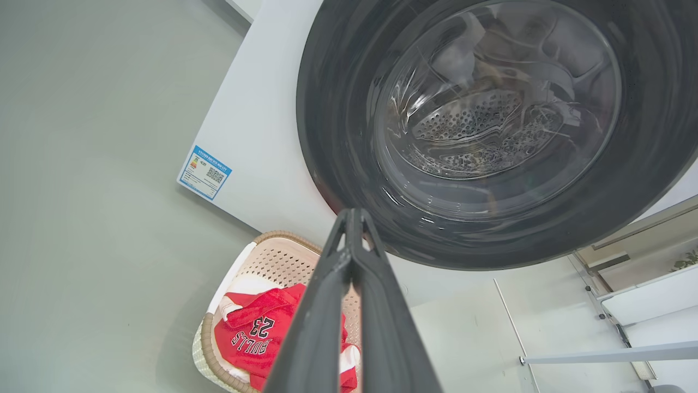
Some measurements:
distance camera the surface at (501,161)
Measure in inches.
15.7

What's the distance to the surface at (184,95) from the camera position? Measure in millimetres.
602

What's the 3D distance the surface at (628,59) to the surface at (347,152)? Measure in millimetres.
312

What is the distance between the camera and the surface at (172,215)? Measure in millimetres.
460

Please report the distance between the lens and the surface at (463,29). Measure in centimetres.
28.0

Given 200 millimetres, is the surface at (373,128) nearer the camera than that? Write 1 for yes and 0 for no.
0

